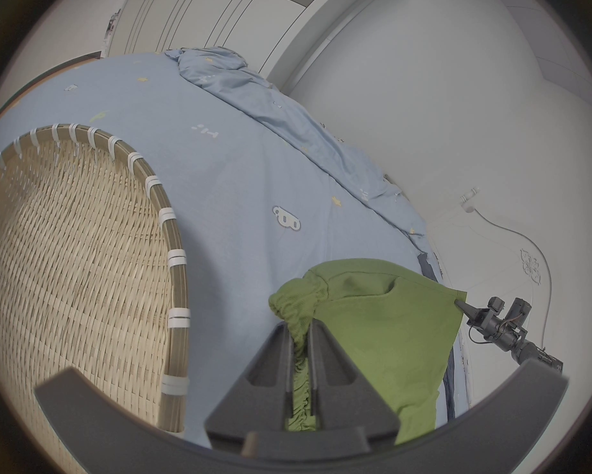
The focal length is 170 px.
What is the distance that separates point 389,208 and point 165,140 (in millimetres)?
683

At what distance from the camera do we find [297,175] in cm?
35.2

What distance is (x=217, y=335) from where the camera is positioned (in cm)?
12.6

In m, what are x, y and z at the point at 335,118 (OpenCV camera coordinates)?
(0.328, -0.997, 1.190)

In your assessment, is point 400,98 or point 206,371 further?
point 400,98

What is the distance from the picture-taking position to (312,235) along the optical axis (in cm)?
27.5

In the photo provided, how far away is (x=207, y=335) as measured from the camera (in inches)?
4.76

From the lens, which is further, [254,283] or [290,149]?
[290,149]

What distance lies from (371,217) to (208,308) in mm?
501

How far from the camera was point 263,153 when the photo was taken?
31.9 cm

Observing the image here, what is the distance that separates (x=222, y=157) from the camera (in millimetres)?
243

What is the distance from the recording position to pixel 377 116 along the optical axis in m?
1.104

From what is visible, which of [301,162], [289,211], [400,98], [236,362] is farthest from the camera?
[400,98]

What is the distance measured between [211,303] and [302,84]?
1551 millimetres

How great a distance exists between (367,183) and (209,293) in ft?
1.839

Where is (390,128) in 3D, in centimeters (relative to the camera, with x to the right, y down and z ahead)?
(81.0, -93.3, 115.0)

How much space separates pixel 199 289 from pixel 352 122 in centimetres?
156.5

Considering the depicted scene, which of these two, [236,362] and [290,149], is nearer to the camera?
[236,362]

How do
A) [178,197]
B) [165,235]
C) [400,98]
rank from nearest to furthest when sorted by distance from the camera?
[165,235] < [178,197] < [400,98]

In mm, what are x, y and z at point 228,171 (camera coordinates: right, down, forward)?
(-104, -101, 237)

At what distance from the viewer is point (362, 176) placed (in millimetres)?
527

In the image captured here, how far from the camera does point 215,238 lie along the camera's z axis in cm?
17.2

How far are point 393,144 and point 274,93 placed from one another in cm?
126.1
